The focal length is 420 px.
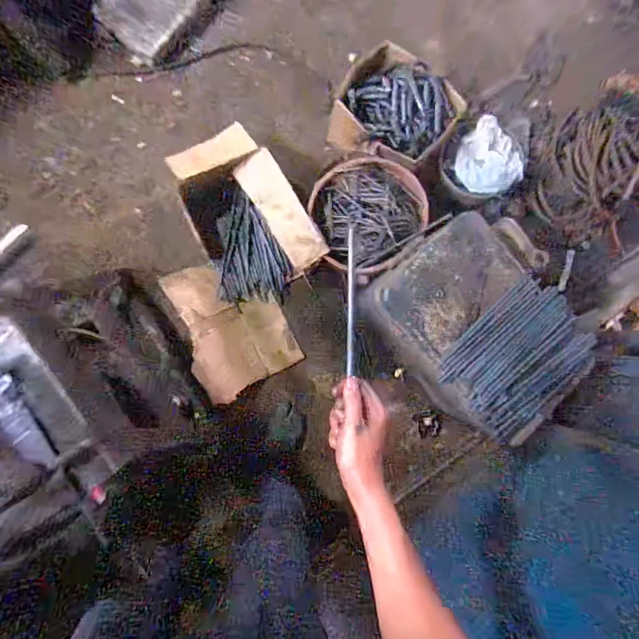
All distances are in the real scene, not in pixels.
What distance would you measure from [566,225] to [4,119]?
164.7cm

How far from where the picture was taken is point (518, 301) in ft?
3.13

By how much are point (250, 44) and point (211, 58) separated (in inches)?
4.89

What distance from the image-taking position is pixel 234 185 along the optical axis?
3.768ft

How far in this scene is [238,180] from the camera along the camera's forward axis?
3.748 ft

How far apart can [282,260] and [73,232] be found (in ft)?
1.92

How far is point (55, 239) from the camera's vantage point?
1.17 m

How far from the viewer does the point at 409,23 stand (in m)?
1.36

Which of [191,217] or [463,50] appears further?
[463,50]

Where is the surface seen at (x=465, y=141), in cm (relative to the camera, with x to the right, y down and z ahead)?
(41.2, -50.2, 118.1)

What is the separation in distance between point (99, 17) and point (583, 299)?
1.70 meters

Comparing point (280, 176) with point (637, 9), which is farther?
point (637, 9)

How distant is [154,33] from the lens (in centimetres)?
118.6

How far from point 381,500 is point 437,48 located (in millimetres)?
1504

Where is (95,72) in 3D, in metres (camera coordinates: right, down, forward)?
(-0.626, -0.690, 1.169)

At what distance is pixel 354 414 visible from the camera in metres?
0.47

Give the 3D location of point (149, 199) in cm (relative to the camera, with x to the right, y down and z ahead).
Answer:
(-50.3, -35.6, 124.4)

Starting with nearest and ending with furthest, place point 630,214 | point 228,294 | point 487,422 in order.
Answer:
point 487,422
point 228,294
point 630,214

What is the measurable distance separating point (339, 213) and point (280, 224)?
17.1cm

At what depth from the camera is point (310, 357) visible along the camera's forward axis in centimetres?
121.5

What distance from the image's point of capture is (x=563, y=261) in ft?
4.56

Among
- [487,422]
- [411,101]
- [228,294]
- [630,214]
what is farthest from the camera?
[630,214]
